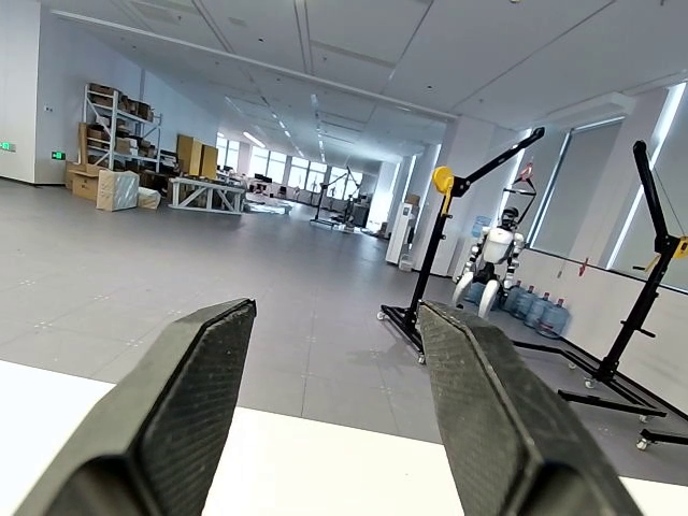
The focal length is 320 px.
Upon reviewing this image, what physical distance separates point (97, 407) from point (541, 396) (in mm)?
77

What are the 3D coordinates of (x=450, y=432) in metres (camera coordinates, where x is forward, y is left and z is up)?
(0.076, -0.025, -0.035)

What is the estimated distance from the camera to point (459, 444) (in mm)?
72

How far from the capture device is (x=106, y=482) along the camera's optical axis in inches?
1.95

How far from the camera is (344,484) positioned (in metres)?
0.38

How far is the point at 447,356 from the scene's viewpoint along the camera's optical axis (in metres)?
0.08

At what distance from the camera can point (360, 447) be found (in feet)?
1.43

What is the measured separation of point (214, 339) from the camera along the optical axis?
7.3 centimetres

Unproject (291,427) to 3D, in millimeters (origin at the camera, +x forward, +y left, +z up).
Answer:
(444, 70, -197)

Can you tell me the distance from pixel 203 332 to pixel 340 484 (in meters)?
0.38

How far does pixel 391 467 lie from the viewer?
1.369 feet

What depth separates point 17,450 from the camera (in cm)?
32.0

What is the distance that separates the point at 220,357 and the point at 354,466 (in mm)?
393

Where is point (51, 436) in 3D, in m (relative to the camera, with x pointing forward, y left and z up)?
(0.345, 0.313, -0.166)

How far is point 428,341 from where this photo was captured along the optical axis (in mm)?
93
